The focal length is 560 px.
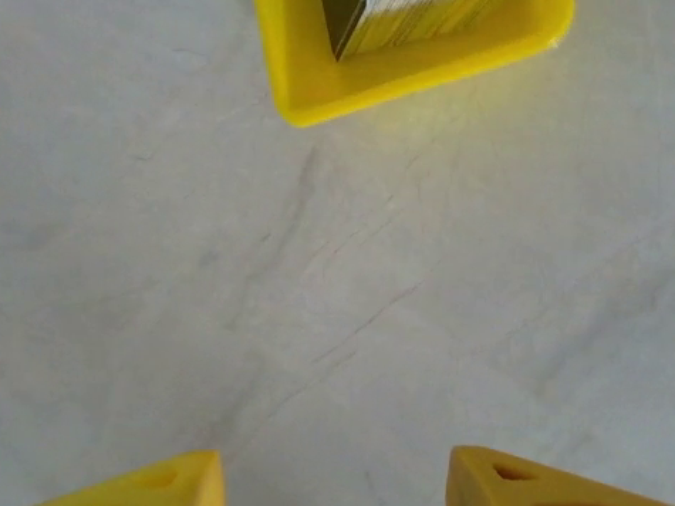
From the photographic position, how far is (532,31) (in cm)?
18.8

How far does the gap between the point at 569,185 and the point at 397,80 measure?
69 millimetres

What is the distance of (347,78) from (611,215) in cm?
10.4

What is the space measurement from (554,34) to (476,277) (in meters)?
0.086

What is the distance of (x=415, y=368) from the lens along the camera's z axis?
22.3 centimetres

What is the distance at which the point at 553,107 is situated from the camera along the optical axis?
192mm

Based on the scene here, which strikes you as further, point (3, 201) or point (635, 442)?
point (3, 201)

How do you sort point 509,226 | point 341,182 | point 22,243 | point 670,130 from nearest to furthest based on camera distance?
point 670,130
point 509,226
point 341,182
point 22,243

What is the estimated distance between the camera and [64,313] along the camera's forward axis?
1.014ft

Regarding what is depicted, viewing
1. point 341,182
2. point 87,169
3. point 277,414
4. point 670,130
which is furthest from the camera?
point 87,169

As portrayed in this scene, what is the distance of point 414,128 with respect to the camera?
0.699ft

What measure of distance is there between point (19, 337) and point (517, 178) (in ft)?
0.976

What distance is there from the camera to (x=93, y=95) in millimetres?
282

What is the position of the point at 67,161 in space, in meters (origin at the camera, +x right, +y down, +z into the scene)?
(-0.144, -0.049, 0.295)

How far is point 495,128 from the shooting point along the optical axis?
0.201 m

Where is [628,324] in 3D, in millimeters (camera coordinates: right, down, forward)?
(98, 24, 189)

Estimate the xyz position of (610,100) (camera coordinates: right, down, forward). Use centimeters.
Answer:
(8.9, -5.0, 18.4)

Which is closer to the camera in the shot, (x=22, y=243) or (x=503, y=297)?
(x=503, y=297)

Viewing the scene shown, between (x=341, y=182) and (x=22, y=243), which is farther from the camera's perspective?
(x=22, y=243)

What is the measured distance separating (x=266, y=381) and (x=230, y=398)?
0.077 ft

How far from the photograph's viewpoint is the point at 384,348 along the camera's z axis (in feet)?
0.748

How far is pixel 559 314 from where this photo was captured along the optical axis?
0.649 ft

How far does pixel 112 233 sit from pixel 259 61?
0.391 feet
